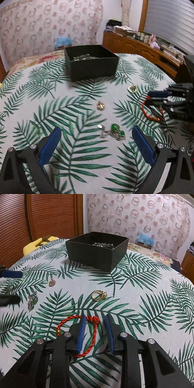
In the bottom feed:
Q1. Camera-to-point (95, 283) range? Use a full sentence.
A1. The depth at point (95, 283) is 17.6 cm.

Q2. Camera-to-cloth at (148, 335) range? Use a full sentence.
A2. The depth at the cloth at (148, 335) is 10.8 cm.

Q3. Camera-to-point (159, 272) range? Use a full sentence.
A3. The depth at point (159, 272) is 21.5 cm.

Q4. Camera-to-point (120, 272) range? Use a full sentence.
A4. The depth at point (120, 272) is 20.0 cm.

